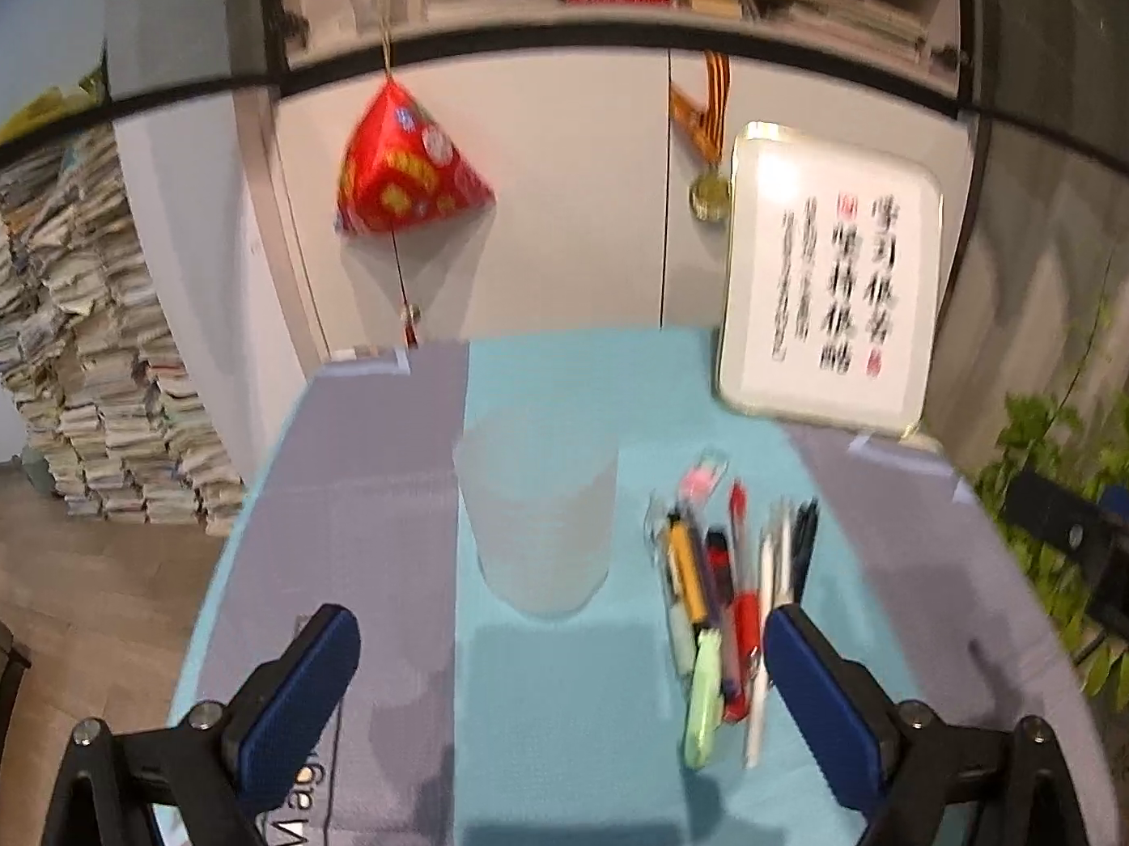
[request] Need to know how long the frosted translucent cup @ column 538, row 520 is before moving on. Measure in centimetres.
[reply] 11.3 centimetres
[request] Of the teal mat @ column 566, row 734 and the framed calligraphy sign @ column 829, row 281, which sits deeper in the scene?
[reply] The framed calligraphy sign
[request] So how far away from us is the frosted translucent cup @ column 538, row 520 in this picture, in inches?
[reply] 8.0 inches
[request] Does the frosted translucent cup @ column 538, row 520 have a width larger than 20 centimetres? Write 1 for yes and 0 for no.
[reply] 0
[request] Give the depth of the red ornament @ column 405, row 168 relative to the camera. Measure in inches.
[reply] 16.7 inches
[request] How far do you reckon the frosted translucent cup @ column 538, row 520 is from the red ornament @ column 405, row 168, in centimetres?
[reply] 42.7 centimetres
